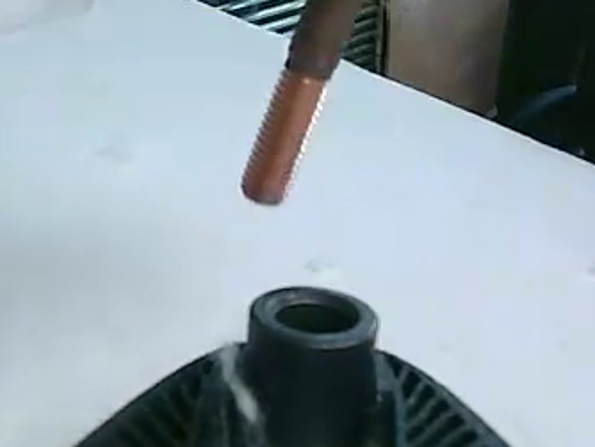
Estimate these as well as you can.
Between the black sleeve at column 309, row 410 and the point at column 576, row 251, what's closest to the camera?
black sleeve at column 309, row 410
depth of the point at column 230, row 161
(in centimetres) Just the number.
41.4
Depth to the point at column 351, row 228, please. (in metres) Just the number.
0.376
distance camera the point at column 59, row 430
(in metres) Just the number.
0.261
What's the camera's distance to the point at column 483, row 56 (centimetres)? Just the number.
188.2
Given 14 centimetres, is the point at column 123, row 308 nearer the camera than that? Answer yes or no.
no
